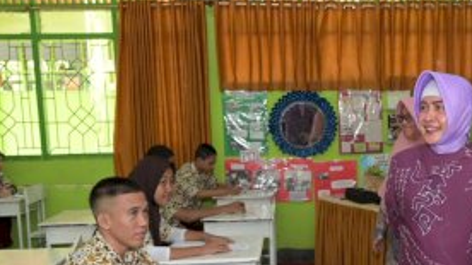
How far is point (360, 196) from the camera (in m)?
4.684
